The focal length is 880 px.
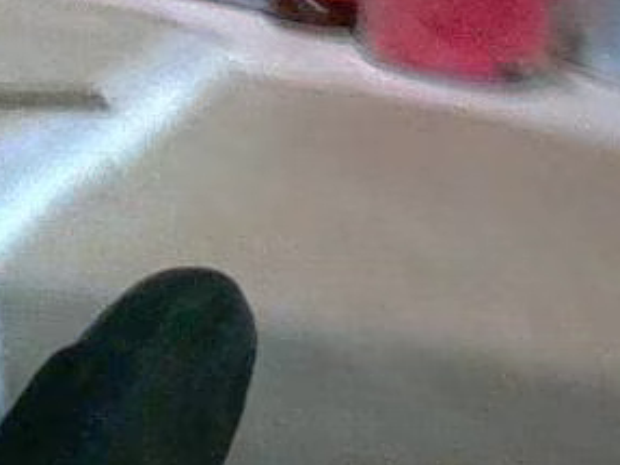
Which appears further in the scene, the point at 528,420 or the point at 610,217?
the point at 610,217

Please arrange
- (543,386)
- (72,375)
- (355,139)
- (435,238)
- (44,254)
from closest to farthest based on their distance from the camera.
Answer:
(72,375)
(543,386)
(44,254)
(435,238)
(355,139)

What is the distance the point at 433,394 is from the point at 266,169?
11.3cm

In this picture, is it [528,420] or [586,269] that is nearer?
[528,420]

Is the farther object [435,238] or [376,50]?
[376,50]

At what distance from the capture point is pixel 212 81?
0.377 metres

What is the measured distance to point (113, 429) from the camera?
6.9 centimetres

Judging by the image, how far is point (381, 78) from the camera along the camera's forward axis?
0.438 meters

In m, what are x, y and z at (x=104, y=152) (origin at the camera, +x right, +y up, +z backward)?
(-0.059, 0.023, -0.272)

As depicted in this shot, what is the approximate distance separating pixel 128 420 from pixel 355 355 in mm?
117

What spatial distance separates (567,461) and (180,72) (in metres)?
0.253

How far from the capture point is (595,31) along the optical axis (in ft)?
1.716

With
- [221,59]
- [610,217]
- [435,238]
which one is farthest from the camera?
[221,59]

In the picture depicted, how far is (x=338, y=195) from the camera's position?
25.9 centimetres

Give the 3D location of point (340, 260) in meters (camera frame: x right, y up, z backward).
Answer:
(0.008, -0.007, -0.216)

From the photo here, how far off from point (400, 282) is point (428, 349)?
0.029 m

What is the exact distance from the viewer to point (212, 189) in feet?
0.829

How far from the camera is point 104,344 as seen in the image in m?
0.080

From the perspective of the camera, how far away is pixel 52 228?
0.216 m

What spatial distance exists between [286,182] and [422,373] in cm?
9.9

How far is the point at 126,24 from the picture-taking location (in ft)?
1.493

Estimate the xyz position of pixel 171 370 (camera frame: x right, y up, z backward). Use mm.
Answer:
(-12, -12, -80)

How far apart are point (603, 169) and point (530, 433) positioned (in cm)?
17.1
